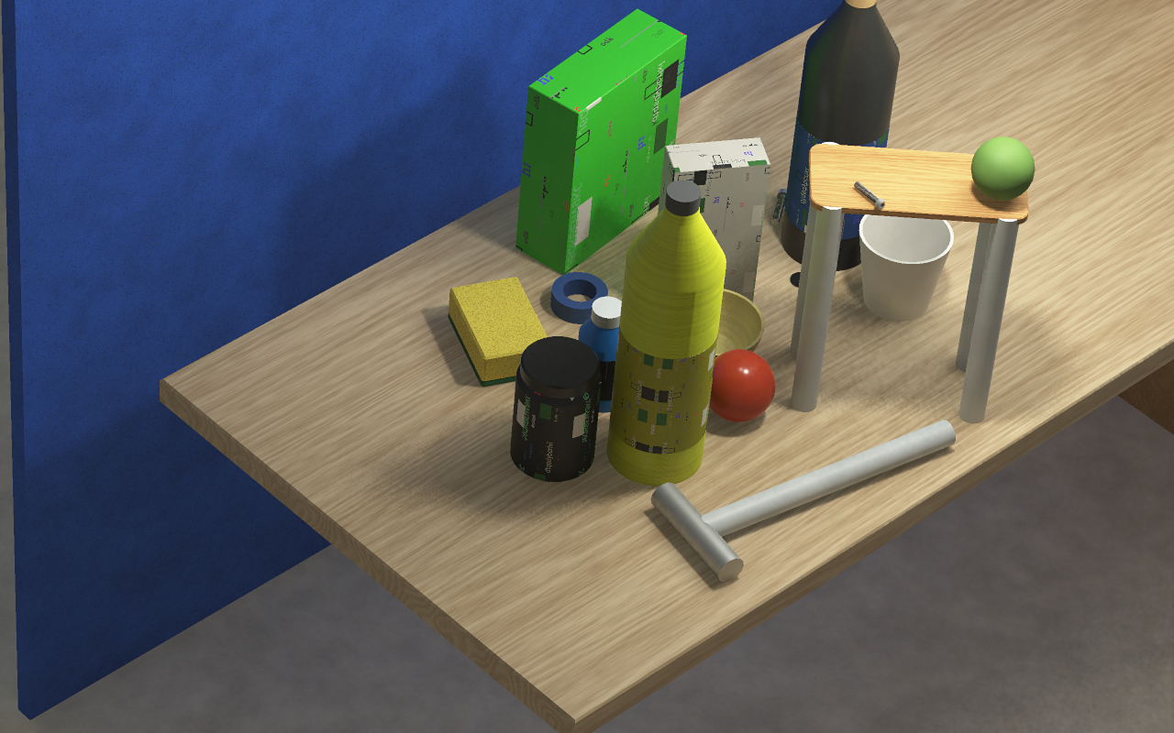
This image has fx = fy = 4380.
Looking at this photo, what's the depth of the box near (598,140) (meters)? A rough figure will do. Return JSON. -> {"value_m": 4.1}
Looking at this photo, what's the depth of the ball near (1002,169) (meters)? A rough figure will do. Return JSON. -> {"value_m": 3.9}
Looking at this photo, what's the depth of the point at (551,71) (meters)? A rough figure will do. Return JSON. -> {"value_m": 4.1}
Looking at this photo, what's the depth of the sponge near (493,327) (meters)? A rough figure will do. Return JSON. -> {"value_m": 4.0}
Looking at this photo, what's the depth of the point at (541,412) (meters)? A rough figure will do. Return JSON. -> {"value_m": 3.9}
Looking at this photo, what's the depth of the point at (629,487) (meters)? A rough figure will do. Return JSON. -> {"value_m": 4.0}
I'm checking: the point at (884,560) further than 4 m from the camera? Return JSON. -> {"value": true}
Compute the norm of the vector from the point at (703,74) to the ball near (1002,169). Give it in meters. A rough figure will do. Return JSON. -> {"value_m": 0.9}
